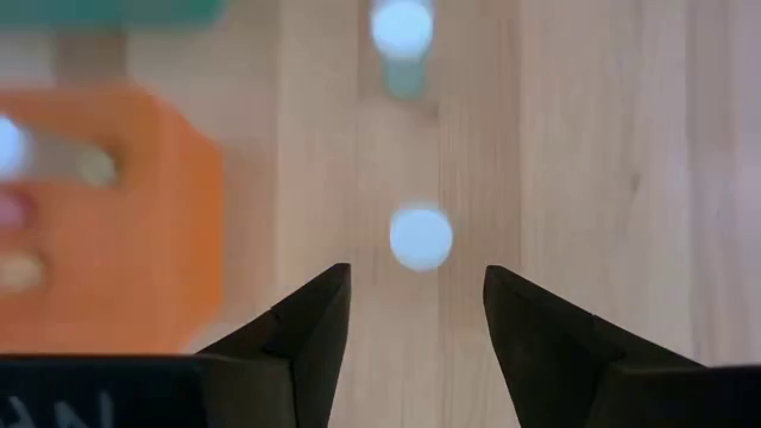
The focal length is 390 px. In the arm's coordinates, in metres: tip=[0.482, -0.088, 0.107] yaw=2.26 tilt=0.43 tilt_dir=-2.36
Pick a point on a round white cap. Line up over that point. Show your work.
Round white cap: at (426, 251)
Going straight down, the gripper lands at: (410, 265)
Gap right in the picture ~ 0.005 m
Gap up in the picture ~ 0.009 m
Picture right, in the arm's axes = (cos(yaw), sin(yaw)) = (cos(2.26), sin(2.26)) = (-0.636, 0.772)
Picture up, in the arm's axes = (-sin(yaw), cos(yaw)) = (-0.772, -0.636)
Move = gap right * picture right + gap up * picture up = 0.005 * (-0.636, 0.772) + 0.009 * (-0.772, -0.636) = (-0.010, -0.002) m
Goal = tip + move = (0.482, -0.088) + (-0.010, -0.002) = (0.472, -0.090) m
Distance to move = sqrt((-0.010)**2 + (-0.002)**2) = 0.010 m
Already lined up (within 0.02 m)? 0.010 < 0.02, so yes
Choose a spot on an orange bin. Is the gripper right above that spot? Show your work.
Orange bin: at (125, 238)
Going straight down, the gripper lands at: (410, 265)
Gap right in the picture ~ -0.167 m
Gap up in the picture ~ 0.016 m
Picture right, in the arm's axes = (cos(yaw), sin(yaw)) = (cos(2.26), sin(2.26)) = (-0.636, 0.772)
Picture up, in the arm's axes = (-sin(yaw), cos(yaw)) = (-0.772, -0.636)
Move = gap right * picture right + gap up * picture up = -0.167 * (-0.636, 0.772) + 0.016 * (-0.772, -0.636) = (0.094, -0.139) m
Goal = tip + move = (0.482, -0.088) + (0.094, -0.139) = (0.576, -0.227) m
Distance to move = sqrt(0.094**2 + (-0.139)**2) = 0.168 m
Lined up (within 0.02 m)? 0.168 >= 0.02, so no
